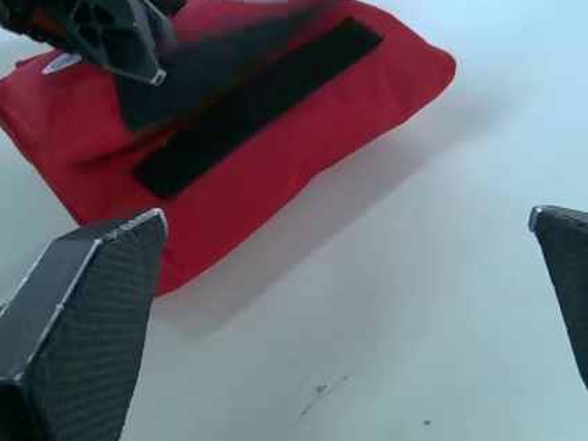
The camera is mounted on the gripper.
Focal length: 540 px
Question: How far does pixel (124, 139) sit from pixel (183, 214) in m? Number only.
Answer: 0.037

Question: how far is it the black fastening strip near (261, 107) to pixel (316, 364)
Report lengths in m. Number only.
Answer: 0.108

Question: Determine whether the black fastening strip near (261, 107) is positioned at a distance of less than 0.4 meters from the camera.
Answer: Yes

